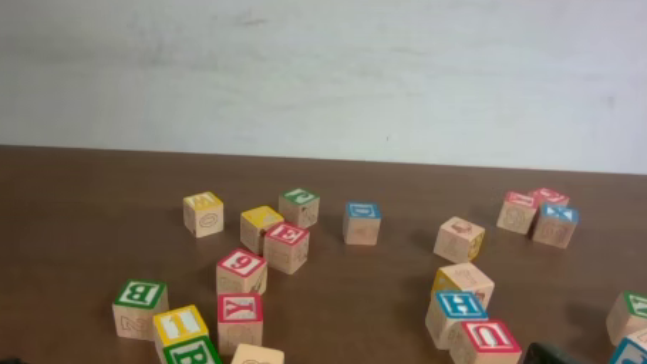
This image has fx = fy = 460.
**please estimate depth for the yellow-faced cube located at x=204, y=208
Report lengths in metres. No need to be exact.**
0.44

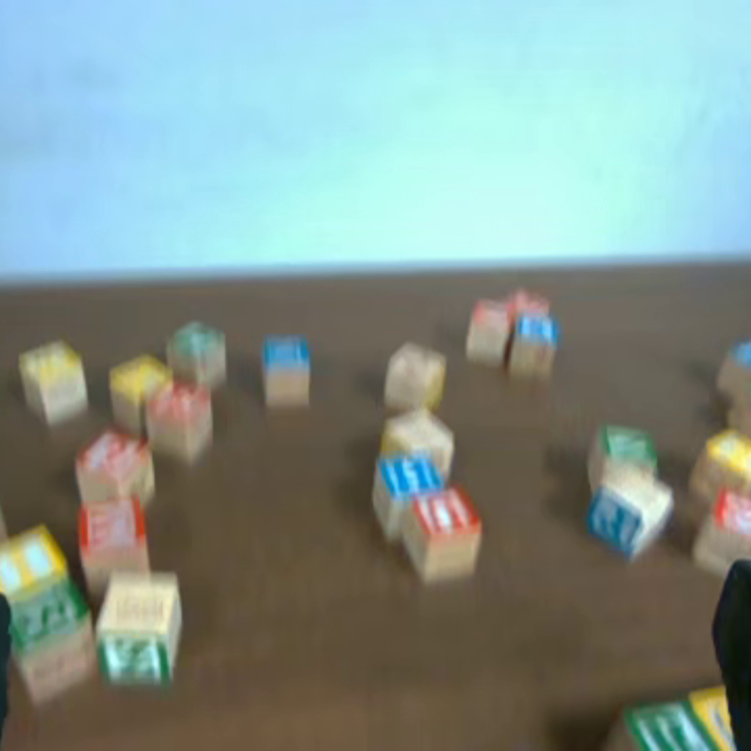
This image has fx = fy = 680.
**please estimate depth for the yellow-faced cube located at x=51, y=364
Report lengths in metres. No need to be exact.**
0.44

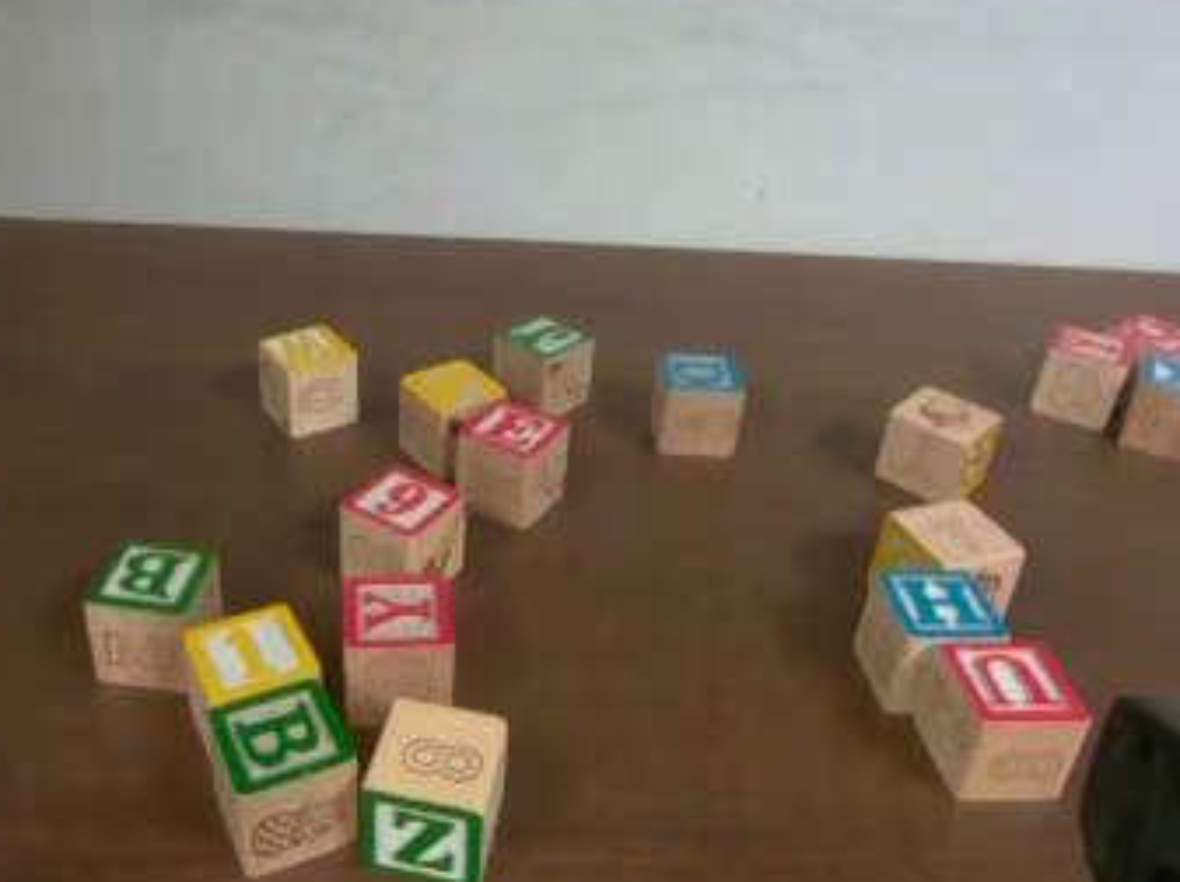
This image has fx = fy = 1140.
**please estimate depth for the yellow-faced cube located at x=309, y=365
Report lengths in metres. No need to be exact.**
0.44

